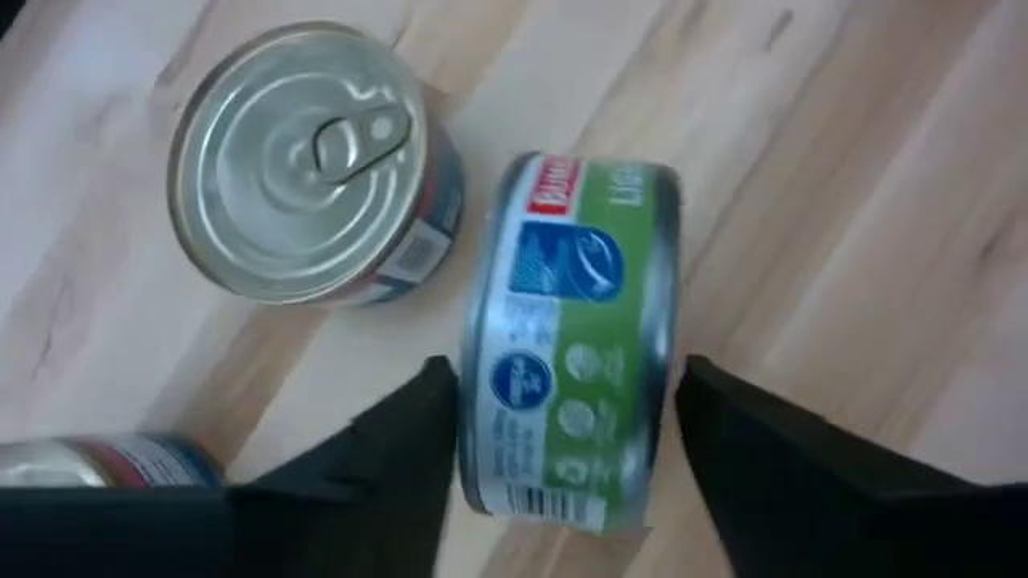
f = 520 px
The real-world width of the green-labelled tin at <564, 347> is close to 3.5 centimetres.
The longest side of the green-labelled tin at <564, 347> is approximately 6.8 centimetres.
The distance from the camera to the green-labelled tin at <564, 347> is 8.7 centimetres.
